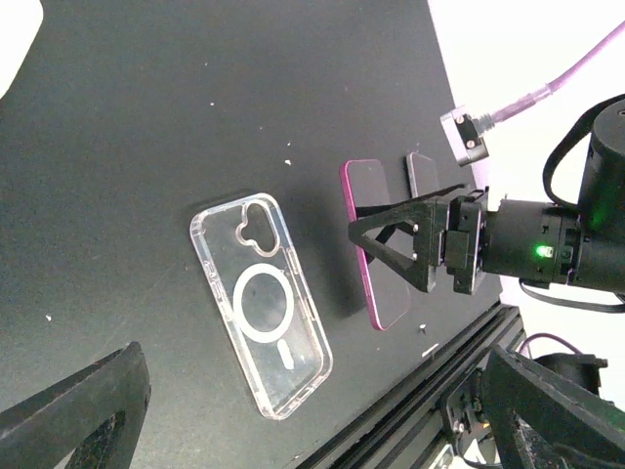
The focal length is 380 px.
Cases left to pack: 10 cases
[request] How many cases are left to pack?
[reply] There are 10 cases left to pack.
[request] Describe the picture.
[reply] A black robot gripper holds a thin pink-edged object above a dark table, near a clear phone case that lies flat.
[request] Depth of the spot at [167, 182] from the viewer?
[reply] About 24.0 centimeters.
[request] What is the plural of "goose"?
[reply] The plural is "geese"
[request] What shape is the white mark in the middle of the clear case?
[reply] It is a ring.
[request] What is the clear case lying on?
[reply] A dark grey tabletop
